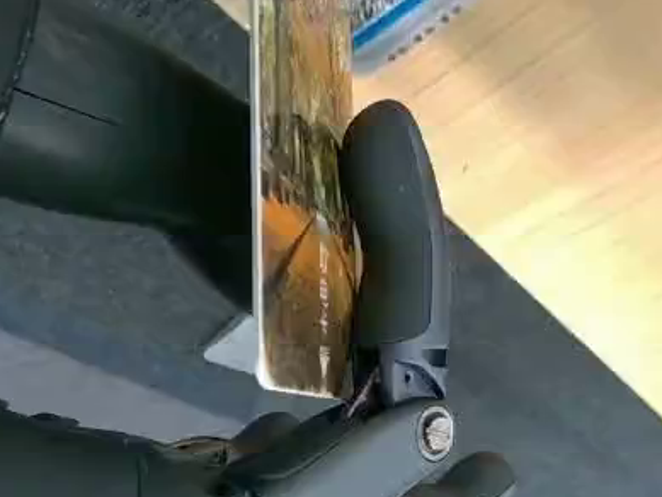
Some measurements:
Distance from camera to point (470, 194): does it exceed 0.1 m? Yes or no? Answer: Yes.
